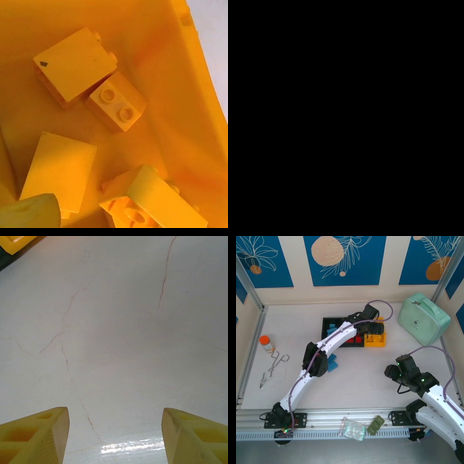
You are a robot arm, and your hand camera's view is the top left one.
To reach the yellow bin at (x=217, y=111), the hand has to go right.
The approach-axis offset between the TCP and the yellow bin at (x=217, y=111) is 1.9 inches.
